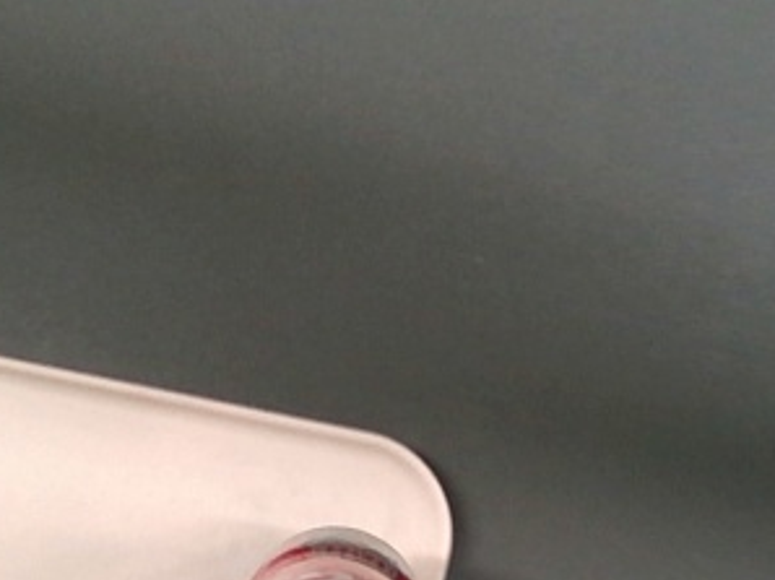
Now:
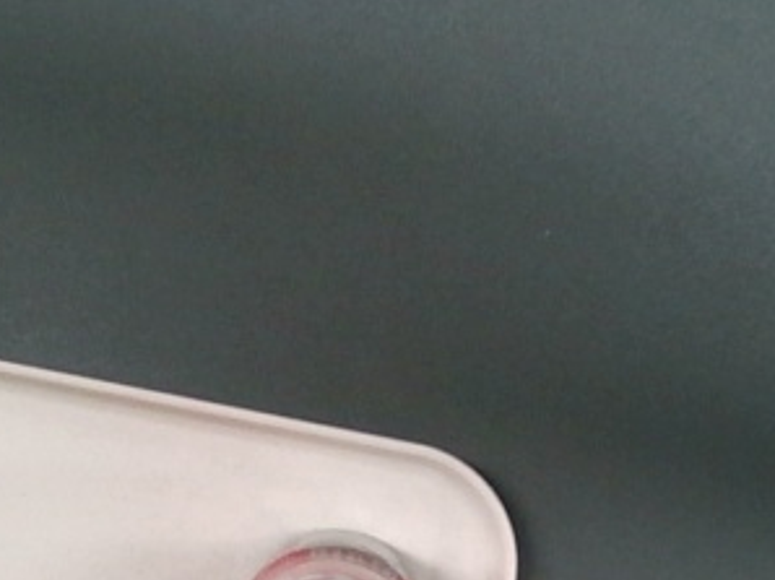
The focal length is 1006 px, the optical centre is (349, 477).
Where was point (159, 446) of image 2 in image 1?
[155, 434]
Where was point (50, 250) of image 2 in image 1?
[64, 269]
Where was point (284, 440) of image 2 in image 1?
[260, 431]
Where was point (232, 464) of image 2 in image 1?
[216, 450]
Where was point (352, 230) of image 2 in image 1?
[319, 255]
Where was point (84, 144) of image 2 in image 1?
[94, 180]
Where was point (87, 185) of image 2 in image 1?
[96, 215]
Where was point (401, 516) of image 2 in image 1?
[358, 496]
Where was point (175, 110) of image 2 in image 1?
[171, 153]
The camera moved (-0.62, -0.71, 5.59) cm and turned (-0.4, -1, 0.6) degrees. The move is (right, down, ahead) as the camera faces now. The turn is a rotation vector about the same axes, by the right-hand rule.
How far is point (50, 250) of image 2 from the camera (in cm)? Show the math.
Match in image 1: (64, 269)
Lens distortion: small
Corrected for the turn = (64, 269) rotated by (0.4, 1, -0.6) degrees = (80, 266)
Parallax in x = 80 − 50 = 30 px
Pixels from centre = 80 − 349 = -269 px
Depth = (focal length × move right − pixels from centre × move ahead) ÷ parallax = (1006 × (-0.62) − (-269) × 5.59) ÷ 30 = (-623.72 − (-1503.71)) ÷ 30 = 879.99 ÷ 30 = 29.3 cm
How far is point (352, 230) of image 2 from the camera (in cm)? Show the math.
Match in image 1: (319, 255)
Lens distortion: small
Corrected for the turn = (319, 255) rotated by (0.4, 1, -0.6) degrees = (334, 248)
Parallax in x = 334 − 352 = -18 px
Pixels from centre = 334 − 349 = -15 px
Depth = (focal length × move right − pixels from centre × move ahead) ÷ parallax = (1006 × (-0.62) − (-15) × 5.59) ÷ (-18) = (-623.72 − (-83.85)) ÷ (-18) = -539.87 ÷ (-18) = 30.0 cm
